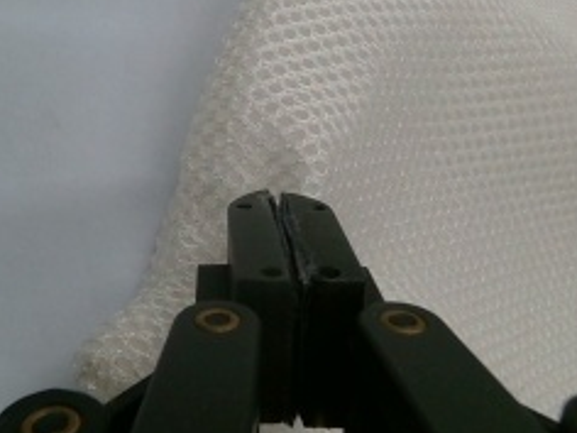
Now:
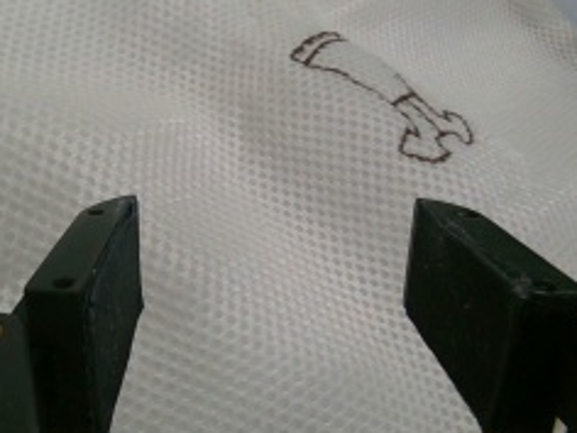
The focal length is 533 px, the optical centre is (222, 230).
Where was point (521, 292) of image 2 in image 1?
on the gripper
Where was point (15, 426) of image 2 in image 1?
on the gripper
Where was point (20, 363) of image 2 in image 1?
on the gripper
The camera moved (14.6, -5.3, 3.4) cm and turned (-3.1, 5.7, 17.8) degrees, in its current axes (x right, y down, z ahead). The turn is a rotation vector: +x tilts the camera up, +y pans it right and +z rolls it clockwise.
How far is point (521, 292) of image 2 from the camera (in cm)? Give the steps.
Match in image 1: it moves with the camera, so can't triangulate
Estimated depth ≈ 7.3 cm
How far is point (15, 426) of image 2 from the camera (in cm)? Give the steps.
Match in image 1: it moves with the camera, so can't triangulate
Estimated depth ≈ 5.6 cm
